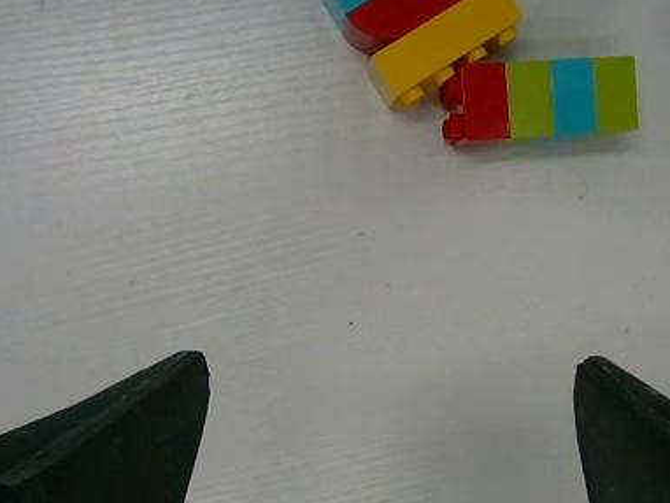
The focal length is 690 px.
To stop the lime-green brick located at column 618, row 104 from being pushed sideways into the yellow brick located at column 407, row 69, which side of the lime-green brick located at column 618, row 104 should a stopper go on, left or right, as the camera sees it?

Left.

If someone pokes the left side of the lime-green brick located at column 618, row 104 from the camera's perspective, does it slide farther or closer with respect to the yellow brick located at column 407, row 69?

Farther.

